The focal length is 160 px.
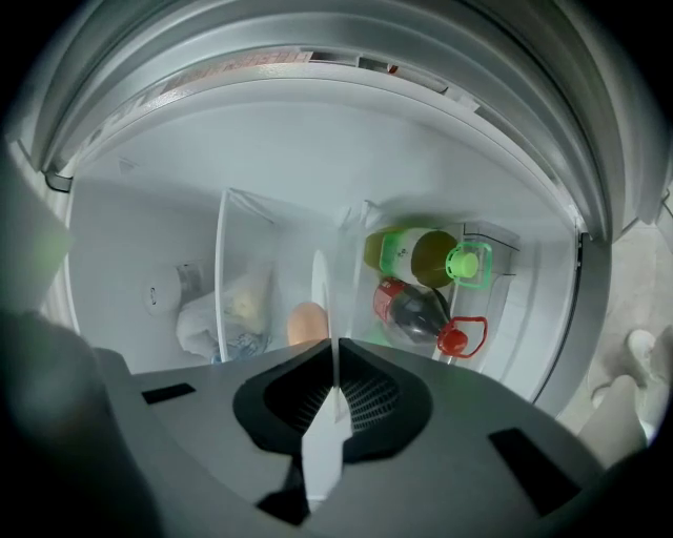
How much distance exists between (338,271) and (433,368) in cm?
43.0

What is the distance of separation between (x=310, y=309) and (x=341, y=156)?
0.448 ft

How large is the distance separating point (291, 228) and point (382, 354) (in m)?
0.444

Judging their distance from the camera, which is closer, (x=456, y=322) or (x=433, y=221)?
(x=456, y=322)

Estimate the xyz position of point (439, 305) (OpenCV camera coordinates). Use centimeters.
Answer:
(14.6, 5.6, 20.1)

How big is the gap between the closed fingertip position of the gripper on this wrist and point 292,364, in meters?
0.038

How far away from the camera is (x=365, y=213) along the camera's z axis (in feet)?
0.698

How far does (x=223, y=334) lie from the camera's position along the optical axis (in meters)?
0.208

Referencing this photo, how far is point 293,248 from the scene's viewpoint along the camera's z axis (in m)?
0.471

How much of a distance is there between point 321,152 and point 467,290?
0.273 meters

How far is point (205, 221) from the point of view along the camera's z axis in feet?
1.196

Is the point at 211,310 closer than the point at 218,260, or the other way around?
the point at 218,260

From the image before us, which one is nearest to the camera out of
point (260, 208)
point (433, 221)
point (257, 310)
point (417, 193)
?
point (417, 193)

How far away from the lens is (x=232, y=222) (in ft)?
1.372

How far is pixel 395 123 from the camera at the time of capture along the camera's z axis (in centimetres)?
7.4

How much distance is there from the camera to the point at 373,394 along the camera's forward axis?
6.9cm

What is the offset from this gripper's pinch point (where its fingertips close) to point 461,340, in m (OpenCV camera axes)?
(0.153, 0.035, 0.042)

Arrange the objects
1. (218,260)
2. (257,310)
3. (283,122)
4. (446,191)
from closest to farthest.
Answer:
(283,122) → (446,191) → (218,260) → (257,310)

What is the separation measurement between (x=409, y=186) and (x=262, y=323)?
0.470 meters

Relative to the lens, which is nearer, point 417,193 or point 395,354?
point 395,354

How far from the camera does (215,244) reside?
420mm

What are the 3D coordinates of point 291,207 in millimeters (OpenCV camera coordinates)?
(-84, -109, 279)

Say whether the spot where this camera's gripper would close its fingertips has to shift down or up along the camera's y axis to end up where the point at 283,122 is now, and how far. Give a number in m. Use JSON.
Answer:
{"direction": "up", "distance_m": 0.148}

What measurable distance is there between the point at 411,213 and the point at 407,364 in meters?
0.225

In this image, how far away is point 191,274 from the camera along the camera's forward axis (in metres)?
0.337

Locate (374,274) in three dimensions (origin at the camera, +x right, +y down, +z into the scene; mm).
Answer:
(118, 27, 482)

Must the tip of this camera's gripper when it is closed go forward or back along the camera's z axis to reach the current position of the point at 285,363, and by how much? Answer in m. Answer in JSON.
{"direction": "back", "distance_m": 0.034}
